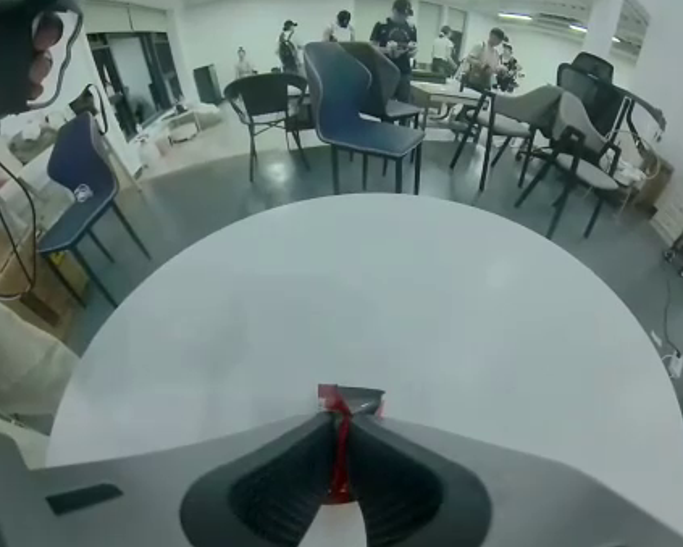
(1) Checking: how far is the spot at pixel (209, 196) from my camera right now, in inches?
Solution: Roughly 65.8 inches.
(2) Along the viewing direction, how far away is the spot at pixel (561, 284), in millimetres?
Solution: Roughly 184 millimetres.
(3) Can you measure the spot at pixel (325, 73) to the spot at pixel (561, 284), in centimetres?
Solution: Roughly 125.6 centimetres.
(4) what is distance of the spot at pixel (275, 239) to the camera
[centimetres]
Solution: Roughly 21.9 centimetres.
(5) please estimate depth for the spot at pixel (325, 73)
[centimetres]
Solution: Roughly 97.1 centimetres.
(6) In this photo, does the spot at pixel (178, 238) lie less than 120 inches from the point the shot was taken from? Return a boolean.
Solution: True
